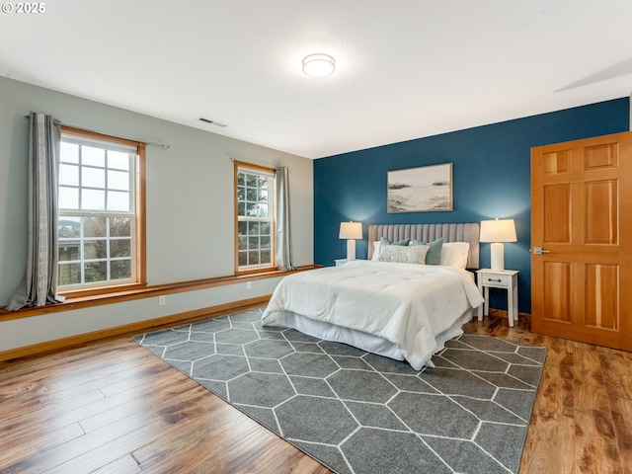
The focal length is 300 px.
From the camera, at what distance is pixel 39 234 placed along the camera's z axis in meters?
2.90

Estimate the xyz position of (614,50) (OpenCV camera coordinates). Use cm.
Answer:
(236, -147, 238)

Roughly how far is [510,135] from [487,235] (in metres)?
1.38

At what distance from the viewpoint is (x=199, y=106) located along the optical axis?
11.4 ft

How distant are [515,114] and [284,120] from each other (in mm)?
2879

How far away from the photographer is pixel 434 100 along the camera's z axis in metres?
3.30

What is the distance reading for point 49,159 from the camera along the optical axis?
9.77 ft

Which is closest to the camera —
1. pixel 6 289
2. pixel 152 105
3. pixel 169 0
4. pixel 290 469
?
pixel 290 469

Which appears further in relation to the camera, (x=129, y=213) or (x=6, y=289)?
(x=129, y=213)

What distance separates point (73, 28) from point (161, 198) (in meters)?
2.05

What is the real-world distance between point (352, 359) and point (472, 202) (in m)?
2.93

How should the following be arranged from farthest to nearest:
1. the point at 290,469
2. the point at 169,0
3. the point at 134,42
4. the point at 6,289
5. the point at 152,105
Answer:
1. the point at 152,105
2. the point at 6,289
3. the point at 134,42
4. the point at 169,0
5. the point at 290,469

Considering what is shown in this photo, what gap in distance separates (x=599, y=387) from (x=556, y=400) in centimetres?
46

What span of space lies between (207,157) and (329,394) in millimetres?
3633

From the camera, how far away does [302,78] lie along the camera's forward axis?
111 inches

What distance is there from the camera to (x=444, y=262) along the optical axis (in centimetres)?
403

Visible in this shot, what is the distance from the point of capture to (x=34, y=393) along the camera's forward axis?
7.08 feet

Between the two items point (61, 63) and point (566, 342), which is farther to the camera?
point (566, 342)

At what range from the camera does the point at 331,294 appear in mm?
3059

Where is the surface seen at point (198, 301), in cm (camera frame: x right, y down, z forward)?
(-160, 88, 413)

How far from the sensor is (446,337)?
9.93ft

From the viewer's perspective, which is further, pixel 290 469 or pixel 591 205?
pixel 591 205

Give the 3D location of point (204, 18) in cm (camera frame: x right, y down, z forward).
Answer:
(-74, -146, 202)
